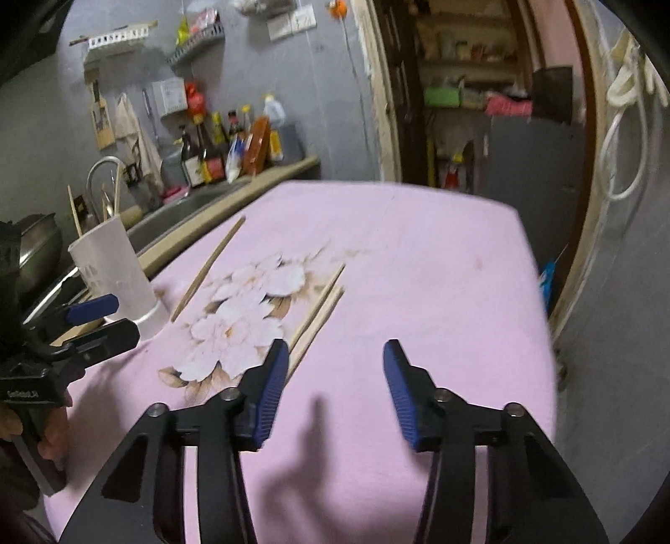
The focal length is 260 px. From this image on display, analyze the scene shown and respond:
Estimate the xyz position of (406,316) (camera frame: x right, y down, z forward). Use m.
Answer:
(0.058, 0.029, 0.194)

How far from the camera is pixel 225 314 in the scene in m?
0.231

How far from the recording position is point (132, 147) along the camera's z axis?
23.89 inches

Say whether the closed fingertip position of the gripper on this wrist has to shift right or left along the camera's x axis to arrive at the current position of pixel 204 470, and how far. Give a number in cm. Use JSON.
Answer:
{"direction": "left", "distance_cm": 3.2}

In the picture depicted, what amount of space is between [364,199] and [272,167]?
0.528 meters

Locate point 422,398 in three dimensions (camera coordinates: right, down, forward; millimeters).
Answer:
(29, 39, 74)

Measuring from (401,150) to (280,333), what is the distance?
0.774 m

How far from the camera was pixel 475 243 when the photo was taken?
0.255 meters

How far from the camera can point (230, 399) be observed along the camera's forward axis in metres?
0.072

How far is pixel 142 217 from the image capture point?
0.711 meters

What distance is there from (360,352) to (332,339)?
0.085 feet

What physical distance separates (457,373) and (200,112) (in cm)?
115.0

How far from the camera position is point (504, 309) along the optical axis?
175 millimetres

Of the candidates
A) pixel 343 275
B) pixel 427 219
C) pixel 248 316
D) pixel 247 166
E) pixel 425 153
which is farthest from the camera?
pixel 425 153

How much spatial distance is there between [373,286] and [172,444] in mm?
200

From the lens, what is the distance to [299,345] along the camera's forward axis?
192 mm

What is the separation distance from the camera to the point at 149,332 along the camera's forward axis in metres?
0.224

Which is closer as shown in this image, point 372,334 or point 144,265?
point 372,334

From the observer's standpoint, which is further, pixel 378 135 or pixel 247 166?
pixel 247 166

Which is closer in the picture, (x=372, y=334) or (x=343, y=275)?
(x=372, y=334)

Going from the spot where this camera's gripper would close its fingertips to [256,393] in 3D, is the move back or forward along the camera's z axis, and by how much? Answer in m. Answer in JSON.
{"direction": "back", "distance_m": 0.050}

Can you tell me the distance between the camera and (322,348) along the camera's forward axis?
0.610ft

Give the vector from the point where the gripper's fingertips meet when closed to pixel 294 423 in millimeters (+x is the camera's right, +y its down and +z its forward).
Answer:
(-24, 53, 11)

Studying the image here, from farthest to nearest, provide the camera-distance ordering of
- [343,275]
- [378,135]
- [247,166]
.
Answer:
[247,166] > [378,135] > [343,275]

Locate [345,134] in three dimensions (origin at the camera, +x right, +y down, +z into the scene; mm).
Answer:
(40, -449, 708)

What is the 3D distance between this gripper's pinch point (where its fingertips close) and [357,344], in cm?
5.8

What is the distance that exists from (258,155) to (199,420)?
2.654 ft
